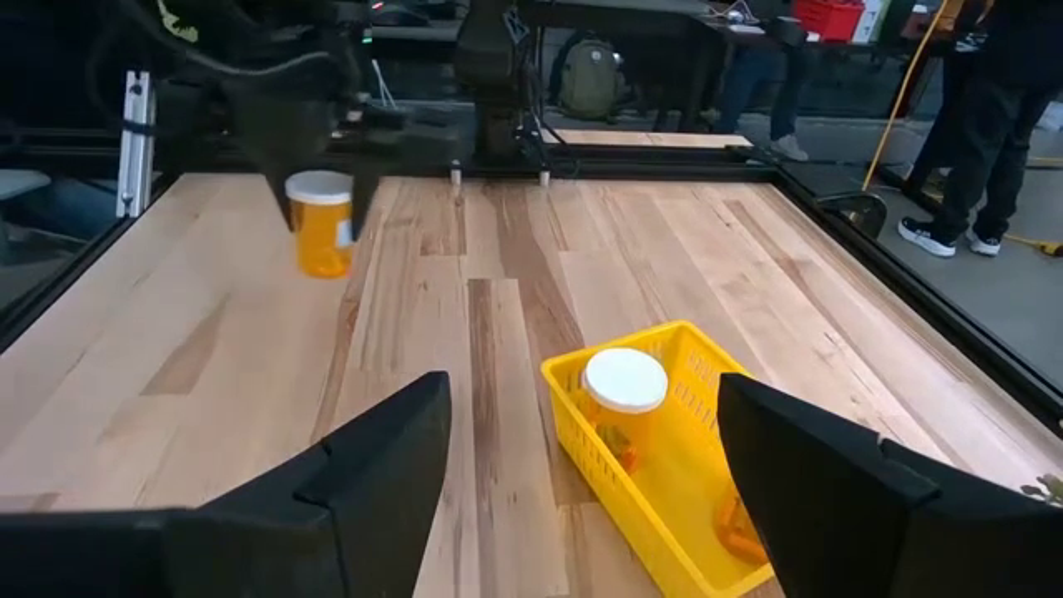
Can the hand, opened 2.2 centimeters, get around the white cap at <625, 379>?
No
The white cap at <625, 379> from the basket at <691, 573>, distance?
Approximately 10.0 centimeters
